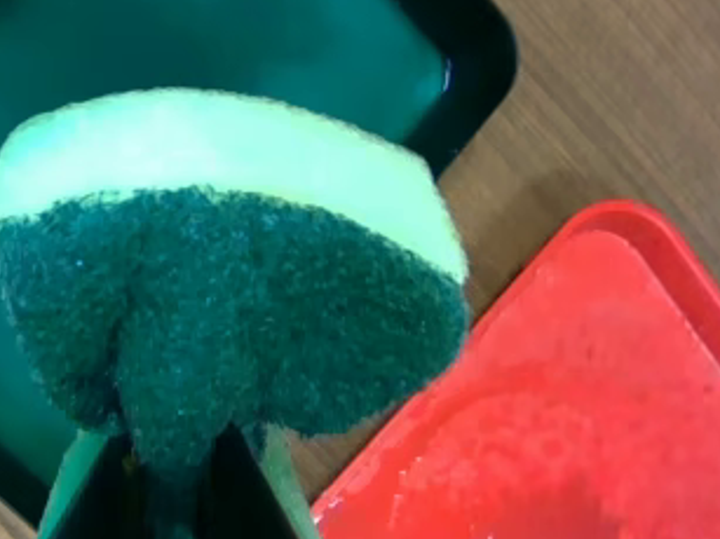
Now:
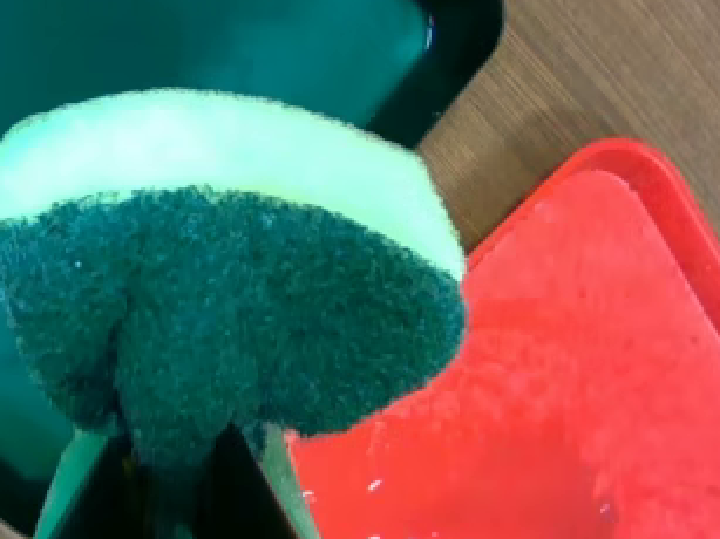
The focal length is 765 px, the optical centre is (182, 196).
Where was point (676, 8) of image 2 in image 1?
[686, 54]
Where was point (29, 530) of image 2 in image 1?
out of view
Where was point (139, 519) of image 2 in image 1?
on the gripper
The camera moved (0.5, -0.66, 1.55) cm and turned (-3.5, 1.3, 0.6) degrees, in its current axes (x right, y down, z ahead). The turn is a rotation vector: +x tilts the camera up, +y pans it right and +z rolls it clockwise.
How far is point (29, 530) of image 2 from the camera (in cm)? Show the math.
Same point in image 1: out of view, so can't triangulate
Depth ≈ 25.1 cm
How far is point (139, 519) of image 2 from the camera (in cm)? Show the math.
Same point in image 1: it moves with the camera, so can't triangulate
Depth ≈ 7.3 cm
